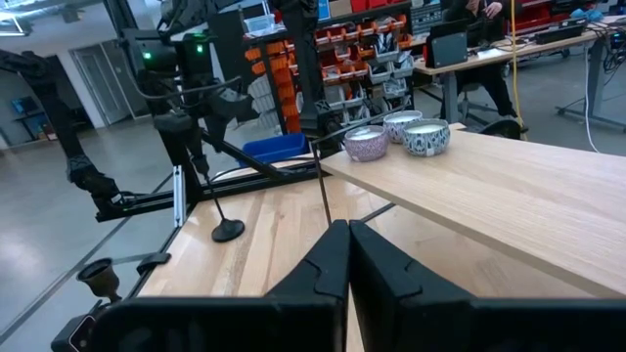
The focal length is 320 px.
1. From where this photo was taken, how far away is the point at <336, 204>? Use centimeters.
66.1 centimeters
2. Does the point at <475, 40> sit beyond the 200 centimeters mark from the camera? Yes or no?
Yes
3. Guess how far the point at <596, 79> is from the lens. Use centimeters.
270.9 centimeters
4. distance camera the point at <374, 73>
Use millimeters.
2345 millimeters
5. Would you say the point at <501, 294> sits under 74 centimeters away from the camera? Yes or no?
Yes
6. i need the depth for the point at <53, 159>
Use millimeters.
5216 millimeters
